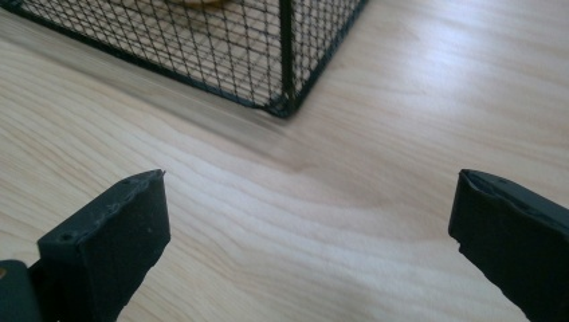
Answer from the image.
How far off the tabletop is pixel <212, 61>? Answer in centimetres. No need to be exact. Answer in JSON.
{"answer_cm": 0}
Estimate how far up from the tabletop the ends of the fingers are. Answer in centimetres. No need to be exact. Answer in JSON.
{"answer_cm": 6}
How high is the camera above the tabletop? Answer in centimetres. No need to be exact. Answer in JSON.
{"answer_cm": 16}
